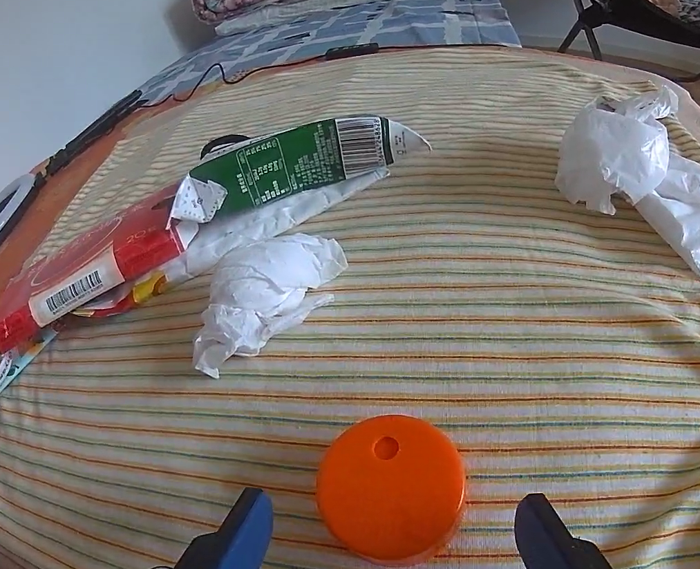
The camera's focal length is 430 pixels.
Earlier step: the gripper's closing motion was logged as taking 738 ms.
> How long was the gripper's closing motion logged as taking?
The closing motion was logged as taking 738 ms.
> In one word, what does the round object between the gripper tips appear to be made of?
Plastic
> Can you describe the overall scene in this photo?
A striped cloth covers a broad surface, with a round orange object near the front between two gripper tips. Crumpled white items lie to the left and right, and flattened red and green packaging is on the left. Behind them are a dark cable and a blue-and-white patterned fabric.
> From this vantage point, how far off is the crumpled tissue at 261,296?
Approximately 164mm.
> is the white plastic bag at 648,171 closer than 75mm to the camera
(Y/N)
N.
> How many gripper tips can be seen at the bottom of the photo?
Two gripper tips
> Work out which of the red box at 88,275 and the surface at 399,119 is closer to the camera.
The red box at 88,275.
